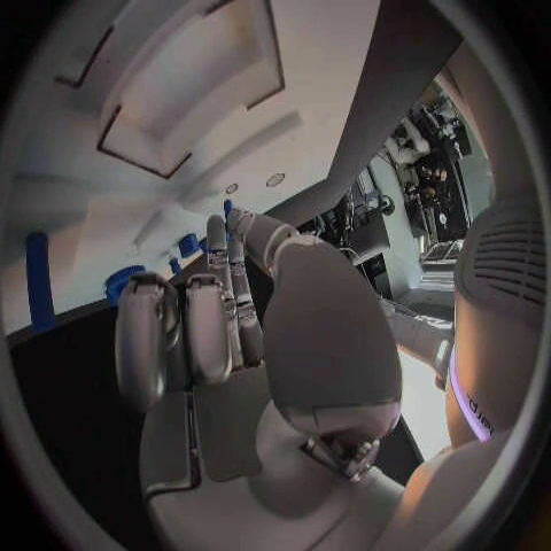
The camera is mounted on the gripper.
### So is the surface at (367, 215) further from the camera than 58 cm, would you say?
Yes

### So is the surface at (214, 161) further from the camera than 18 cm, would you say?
No

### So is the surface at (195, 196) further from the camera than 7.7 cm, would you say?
Yes

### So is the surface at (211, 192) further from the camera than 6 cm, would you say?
Yes

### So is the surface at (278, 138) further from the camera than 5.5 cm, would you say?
Yes

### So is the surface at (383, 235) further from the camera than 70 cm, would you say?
Yes

